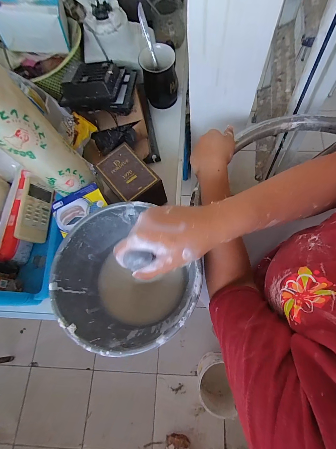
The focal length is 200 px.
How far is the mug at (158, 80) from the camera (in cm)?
49.3
